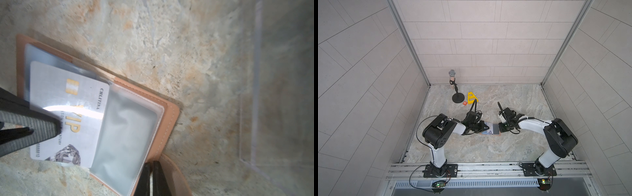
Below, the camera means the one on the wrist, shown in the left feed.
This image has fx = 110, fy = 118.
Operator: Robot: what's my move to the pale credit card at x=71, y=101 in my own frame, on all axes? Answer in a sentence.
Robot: It needs 0.069 meters to the left, 0.047 meters up and 0.022 meters forward.
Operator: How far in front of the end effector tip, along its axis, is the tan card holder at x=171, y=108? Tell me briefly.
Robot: Approx. 0.013 meters.
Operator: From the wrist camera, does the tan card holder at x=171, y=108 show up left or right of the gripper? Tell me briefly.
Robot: Right, as far as I can tell.
